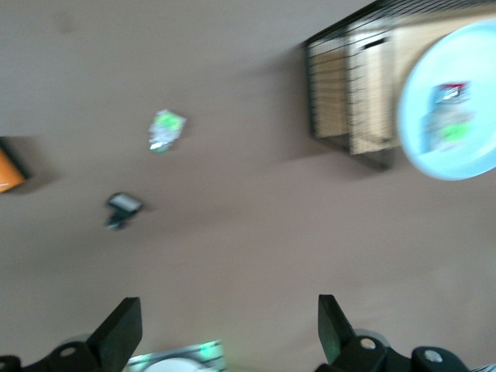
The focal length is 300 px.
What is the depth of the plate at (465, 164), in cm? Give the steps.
True size ≈ 17.7 cm
Edge pixels: (446, 36), (446, 180)
Size in the image = 180 - 36 = 144 px
Distance from the camera = focal length · true size / size in the image = 300 · 17.7 / 144 = 36.9 cm
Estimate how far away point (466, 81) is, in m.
0.371
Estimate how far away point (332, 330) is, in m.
0.121
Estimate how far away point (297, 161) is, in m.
0.544
